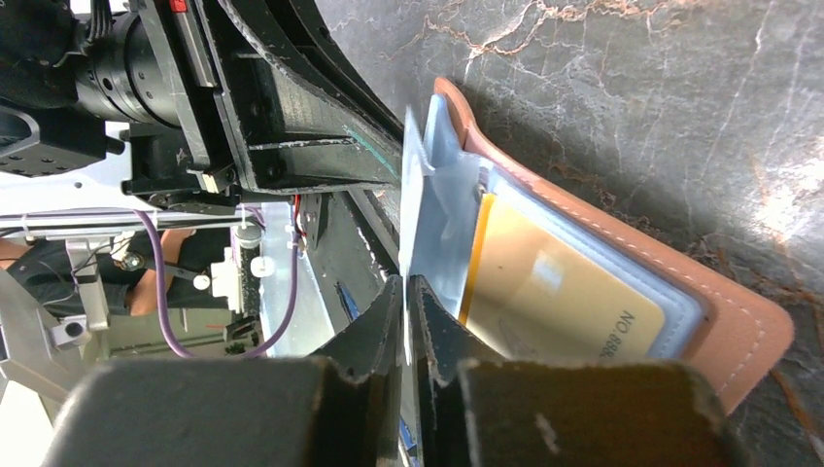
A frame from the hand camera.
Question: Is the card holder seen at (x=719, y=321) left or right of the gripper, and by how much?
Answer: The side-to-side move that centers the gripper on the card holder seen at (x=719, y=321) is 59 millimetres right.

Question: You're trying to reach the yellow-orange card seen at (x=559, y=297). Move left or right?
Answer: The lateral correction needed for the yellow-orange card seen at (x=559, y=297) is to the right.

Question: How far off is the card holder seen at (x=719, y=321) from whoever took this picture?
Answer: The picture puts the card holder seen at (x=719, y=321) at a depth of 77 millimetres.

